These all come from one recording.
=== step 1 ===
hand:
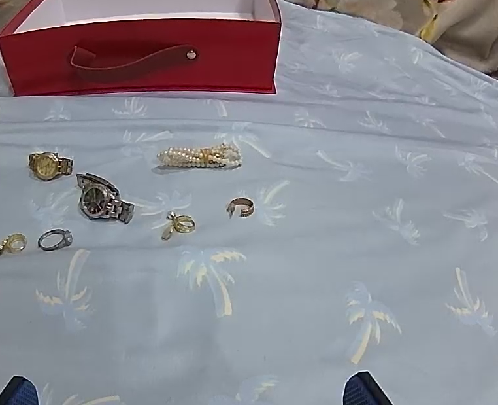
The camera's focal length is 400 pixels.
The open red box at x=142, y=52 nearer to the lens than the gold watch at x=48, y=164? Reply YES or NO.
NO
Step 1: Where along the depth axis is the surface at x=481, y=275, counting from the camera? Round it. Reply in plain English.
The surface at x=481, y=275 appears at a camera distance of 0.27 m.
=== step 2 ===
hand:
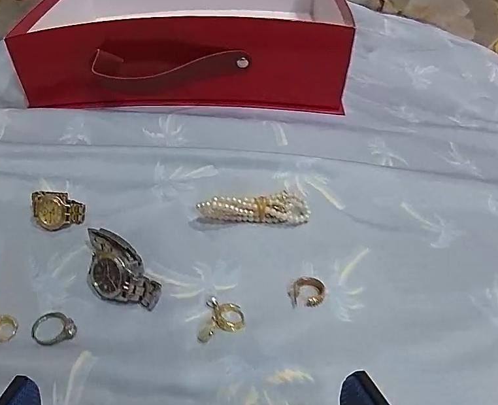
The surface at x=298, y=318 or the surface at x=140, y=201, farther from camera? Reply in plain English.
Between the surface at x=140, y=201 and the surface at x=298, y=318, the one that lies farther from the camera is the surface at x=140, y=201.
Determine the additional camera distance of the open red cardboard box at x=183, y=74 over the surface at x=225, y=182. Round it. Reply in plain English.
From the camera, the open red cardboard box at x=183, y=74 is more distant than the surface at x=225, y=182 by 0.06 m.
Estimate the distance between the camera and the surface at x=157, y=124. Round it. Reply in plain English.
By my estimate, the surface at x=157, y=124 is 0.34 m from the camera.
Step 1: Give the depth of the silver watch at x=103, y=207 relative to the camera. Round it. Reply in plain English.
The camera is separated from the silver watch at x=103, y=207 by 0.27 m.
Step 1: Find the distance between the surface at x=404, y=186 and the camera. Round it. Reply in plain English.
Seen from the camera, the surface at x=404, y=186 lies at a depth of 0.35 m.
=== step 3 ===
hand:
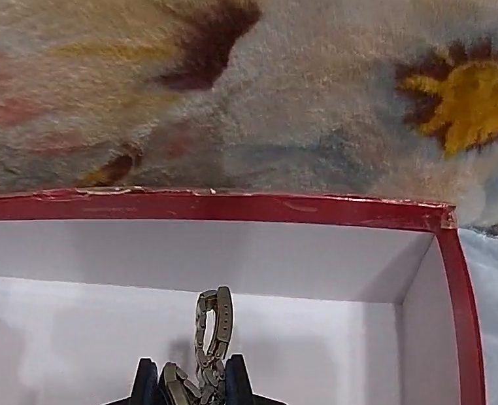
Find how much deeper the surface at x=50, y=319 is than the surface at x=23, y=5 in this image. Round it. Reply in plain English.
The surface at x=50, y=319 is farther from the camera than the surface at x=23, y=5 by 0.10 m.
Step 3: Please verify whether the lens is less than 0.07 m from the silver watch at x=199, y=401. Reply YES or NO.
NO
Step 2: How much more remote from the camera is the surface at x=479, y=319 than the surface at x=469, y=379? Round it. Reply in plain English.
Along the optical axis, the surface at x=479, y=319 lies beyond the surface at x=469, y=379 by 0.03 m.
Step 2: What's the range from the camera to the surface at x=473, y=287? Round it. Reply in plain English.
The depth of the surface at x=473, y=287 is 0.22 m.
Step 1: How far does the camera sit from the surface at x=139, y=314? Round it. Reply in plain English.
The camera is separated from the surface at x=139, y=314 by 0.21 m.
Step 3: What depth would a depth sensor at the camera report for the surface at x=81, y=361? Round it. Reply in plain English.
The camera is separated from the surface at x=81, y=361 by 0.22 m.
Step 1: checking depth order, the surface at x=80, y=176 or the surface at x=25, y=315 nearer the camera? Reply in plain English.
Looking at the surface at x=80, y=176 and the surface at x=25, y=315, the camera sits closer to the surface at x=25, y=315.
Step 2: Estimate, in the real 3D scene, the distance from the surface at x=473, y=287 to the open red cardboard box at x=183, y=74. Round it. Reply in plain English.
The segment joining the surface at x=473, y=287 and the open red cardboard box at x=183, y=74 has a length of 0.28 m.
